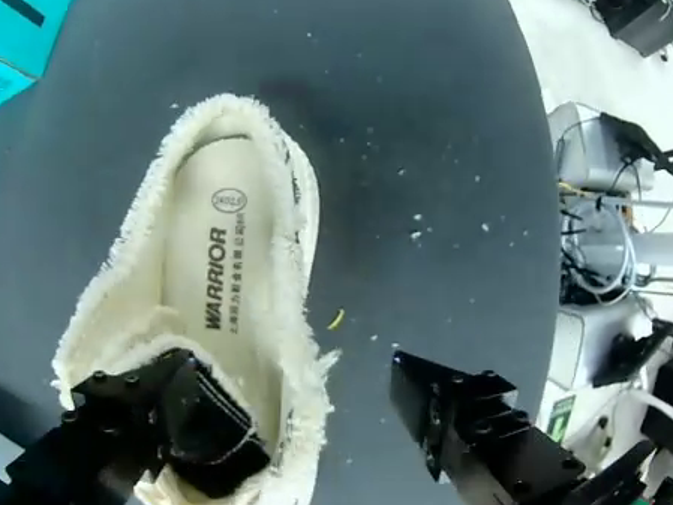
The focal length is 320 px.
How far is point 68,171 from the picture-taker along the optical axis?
162 millimetres

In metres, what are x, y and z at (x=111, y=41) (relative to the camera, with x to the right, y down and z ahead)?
(-0.169, -0.168, 0.159)

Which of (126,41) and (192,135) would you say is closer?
(192,135)

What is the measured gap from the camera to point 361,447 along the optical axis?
0.174 metres

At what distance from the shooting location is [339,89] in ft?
0.547

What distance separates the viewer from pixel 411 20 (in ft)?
0.548

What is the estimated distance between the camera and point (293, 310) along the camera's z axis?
9.4 cm

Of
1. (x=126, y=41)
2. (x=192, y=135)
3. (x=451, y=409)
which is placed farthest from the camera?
(x=126, y=41)

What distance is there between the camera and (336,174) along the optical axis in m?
0.168

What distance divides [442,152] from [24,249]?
0.316m

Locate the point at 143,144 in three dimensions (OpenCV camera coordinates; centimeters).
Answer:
(-11.9, -6.9, 16.4)

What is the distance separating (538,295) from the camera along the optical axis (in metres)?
0.175

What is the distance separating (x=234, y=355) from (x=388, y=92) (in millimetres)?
161

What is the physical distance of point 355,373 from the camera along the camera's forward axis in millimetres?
172

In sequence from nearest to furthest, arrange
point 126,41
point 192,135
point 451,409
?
point 451,409 < point 192,135 < point 126,41

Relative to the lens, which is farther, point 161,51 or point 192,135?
point 161,51

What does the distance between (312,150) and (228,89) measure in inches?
2.60

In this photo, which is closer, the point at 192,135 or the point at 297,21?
the point at 192,135

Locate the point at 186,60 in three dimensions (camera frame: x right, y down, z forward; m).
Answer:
(-0.094, -0.127, 0.163)

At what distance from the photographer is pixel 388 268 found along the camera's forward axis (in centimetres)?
17.1

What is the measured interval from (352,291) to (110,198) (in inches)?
6.43

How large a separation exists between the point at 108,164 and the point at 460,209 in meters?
0.223

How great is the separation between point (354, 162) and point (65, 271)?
211 millimetres
